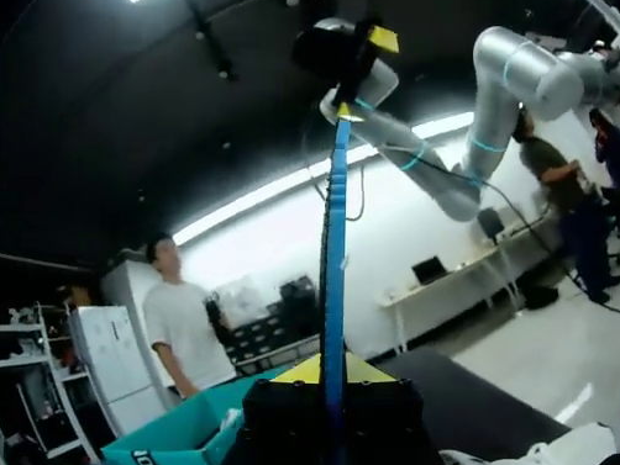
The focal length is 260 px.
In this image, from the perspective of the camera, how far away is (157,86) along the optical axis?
1775 millimetres

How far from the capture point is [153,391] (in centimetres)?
239.0

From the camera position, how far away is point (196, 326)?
4.007 ft

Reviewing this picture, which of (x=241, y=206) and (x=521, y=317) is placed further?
(x=241, y=206)

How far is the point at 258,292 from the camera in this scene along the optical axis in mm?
3023

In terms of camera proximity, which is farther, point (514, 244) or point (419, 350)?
point (514, 244)

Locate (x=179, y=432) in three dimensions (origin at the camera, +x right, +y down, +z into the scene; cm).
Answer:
(-32.9, 46.0, 42.7)

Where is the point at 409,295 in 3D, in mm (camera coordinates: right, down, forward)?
(984, 618, 2403)

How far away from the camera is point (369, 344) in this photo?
2823 mm

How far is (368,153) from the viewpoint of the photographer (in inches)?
123.38

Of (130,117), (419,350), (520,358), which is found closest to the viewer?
(419,350)

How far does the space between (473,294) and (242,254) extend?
3078 mm

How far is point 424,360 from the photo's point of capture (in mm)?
614

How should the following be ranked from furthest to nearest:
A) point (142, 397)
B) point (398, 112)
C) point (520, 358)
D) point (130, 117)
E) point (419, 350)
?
point (398, 112) > point (142, 397) > point (130, 117) > point (520, 358) > point (419, 350)

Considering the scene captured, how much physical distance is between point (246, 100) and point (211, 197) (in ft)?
4.56

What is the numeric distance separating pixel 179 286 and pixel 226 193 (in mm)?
2196

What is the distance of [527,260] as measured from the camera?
109.07 inches

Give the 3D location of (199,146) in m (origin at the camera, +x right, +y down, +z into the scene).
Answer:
(-1.333, -1.051, 2.821)

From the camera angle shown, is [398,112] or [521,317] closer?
[521,317]

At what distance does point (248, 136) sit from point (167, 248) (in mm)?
2220

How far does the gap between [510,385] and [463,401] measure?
4.885 ft

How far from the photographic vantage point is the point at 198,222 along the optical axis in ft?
9.97

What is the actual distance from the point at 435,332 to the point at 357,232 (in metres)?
1.61
